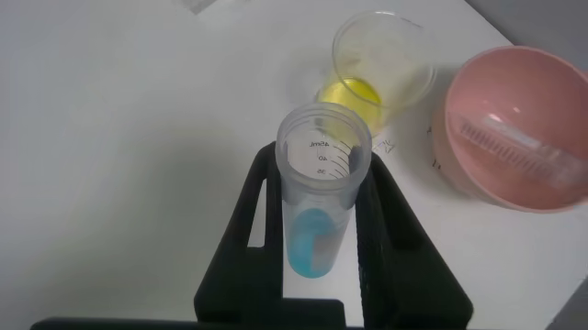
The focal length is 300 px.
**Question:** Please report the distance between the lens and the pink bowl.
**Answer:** 286 millimeters

